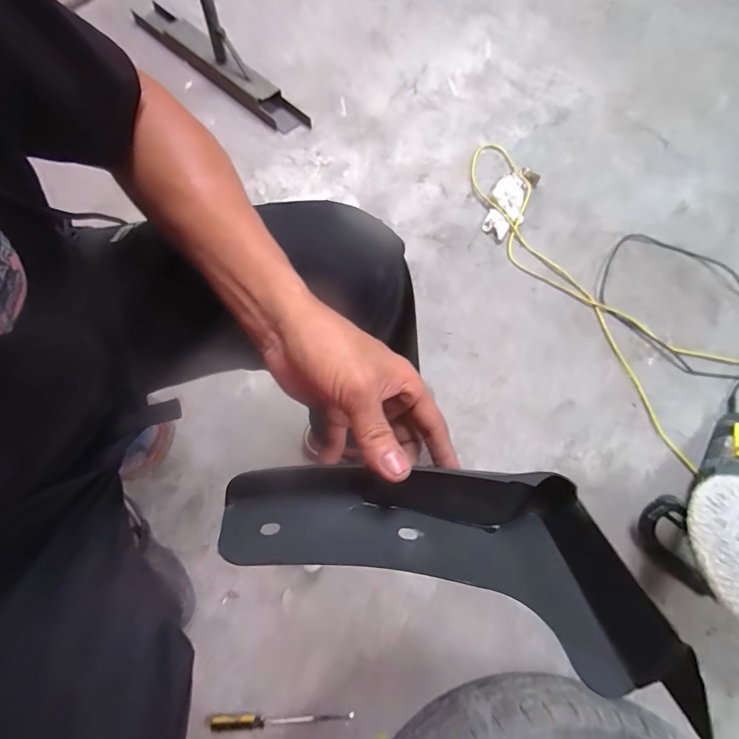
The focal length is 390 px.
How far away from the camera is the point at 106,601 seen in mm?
323

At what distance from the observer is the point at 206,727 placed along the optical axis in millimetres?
571

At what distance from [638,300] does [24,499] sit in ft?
3.753

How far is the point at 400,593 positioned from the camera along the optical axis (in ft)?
2.225

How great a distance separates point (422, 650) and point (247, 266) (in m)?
0.684

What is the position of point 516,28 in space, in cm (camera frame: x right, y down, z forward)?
(47.8, -110.8, 129.4)

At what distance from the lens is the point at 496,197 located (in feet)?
3.277

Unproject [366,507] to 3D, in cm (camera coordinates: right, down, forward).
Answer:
(-0.2, 9.4, 26.5)

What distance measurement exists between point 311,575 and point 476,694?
304 mm

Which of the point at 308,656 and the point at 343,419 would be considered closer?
the point at 343,419

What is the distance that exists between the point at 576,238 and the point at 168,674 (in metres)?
1.110

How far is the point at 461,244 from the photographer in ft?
3.136

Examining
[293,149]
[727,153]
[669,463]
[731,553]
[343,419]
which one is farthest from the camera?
[727,153]

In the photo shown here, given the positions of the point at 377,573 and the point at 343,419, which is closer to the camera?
the point at 343,419

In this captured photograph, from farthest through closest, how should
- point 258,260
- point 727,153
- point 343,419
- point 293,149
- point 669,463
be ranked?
point 727,153 → point 293,149 → point 669,463 → point 343,419 → point 258,260

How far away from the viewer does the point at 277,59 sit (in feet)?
3.862

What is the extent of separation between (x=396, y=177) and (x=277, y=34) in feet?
2.164

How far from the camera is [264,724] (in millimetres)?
579

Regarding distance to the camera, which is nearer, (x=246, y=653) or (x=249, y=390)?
(x=246, y=653)

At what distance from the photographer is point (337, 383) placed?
241 mm

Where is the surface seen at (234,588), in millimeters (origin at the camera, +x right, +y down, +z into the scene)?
(-233, 377, 666)

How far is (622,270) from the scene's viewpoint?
0.952 metres

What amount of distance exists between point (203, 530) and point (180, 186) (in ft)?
1.966
